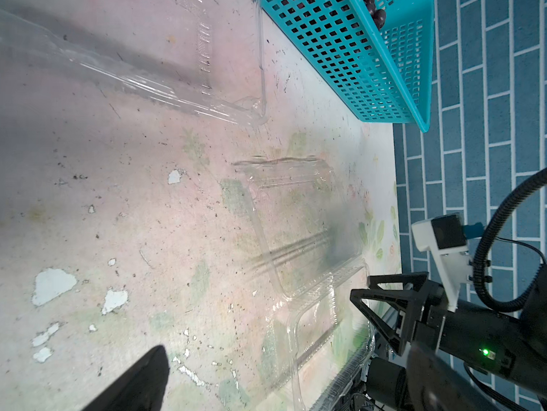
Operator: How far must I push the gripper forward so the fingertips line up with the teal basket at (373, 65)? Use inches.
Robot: approximately 10.5in
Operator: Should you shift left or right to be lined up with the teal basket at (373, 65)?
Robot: right
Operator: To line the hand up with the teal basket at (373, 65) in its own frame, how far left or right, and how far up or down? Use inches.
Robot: 4.0in to the right, 3.9in up
